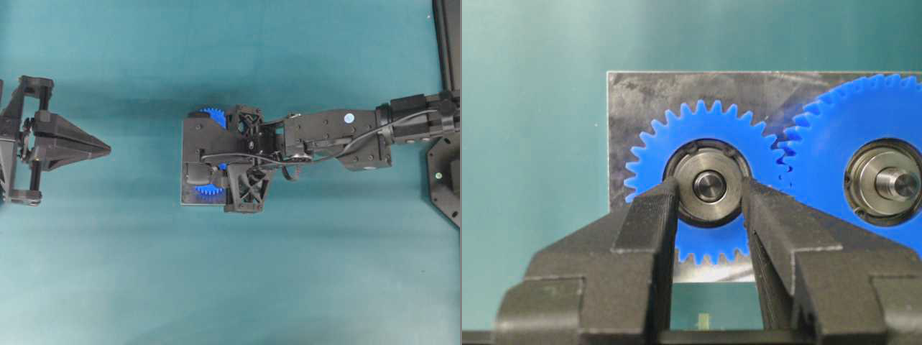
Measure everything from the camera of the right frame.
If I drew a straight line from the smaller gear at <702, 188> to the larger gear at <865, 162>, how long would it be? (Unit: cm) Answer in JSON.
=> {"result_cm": 6}
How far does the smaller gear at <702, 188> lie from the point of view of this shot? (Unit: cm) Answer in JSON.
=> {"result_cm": 17}
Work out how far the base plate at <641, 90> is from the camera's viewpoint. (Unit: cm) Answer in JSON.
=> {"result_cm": 21}
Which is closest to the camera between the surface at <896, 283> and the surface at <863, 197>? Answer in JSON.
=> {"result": "surface at <896, 283>"}
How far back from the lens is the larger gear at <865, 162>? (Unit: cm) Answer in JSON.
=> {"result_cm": 18}
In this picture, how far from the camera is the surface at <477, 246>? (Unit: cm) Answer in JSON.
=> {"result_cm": 24}
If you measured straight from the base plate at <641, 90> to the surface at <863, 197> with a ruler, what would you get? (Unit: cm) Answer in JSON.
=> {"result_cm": 11}
